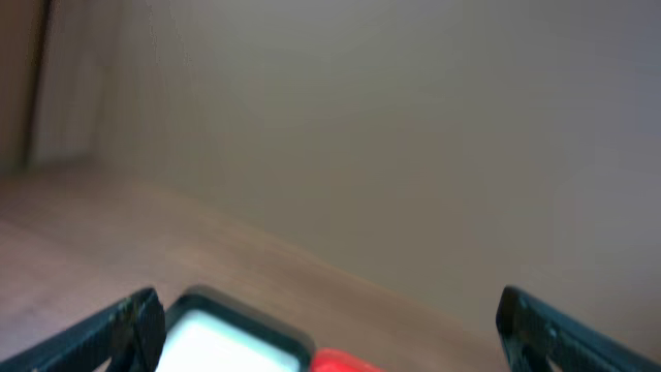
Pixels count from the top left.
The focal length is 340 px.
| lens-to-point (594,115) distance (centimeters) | 57 |
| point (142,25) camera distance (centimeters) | 64 |
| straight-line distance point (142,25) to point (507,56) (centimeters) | 67 |
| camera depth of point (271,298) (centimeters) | 54 |
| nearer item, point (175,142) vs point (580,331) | point (580,331) |
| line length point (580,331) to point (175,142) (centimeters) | 74 |
